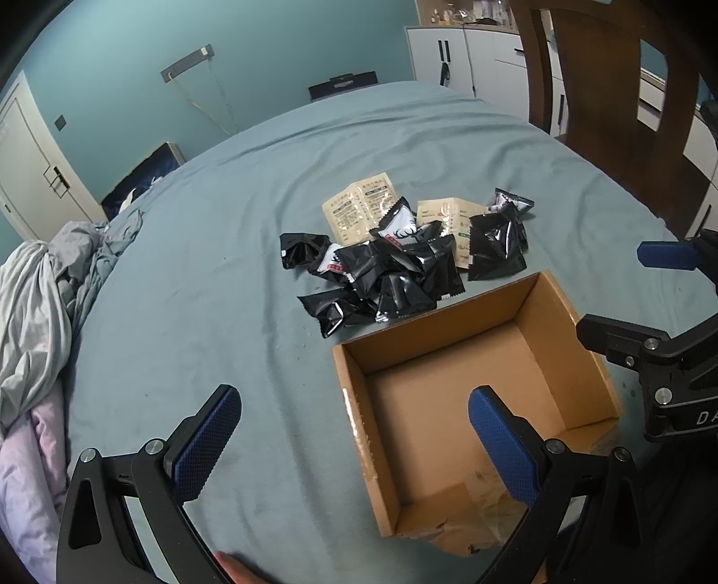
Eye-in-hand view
Is the black snack packet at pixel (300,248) less than 3 cm wide? Return a boolean.
false
which way does the vacant cardboard box at pixel (407,378) move in the image to get to the black snack packet, up or down?
up
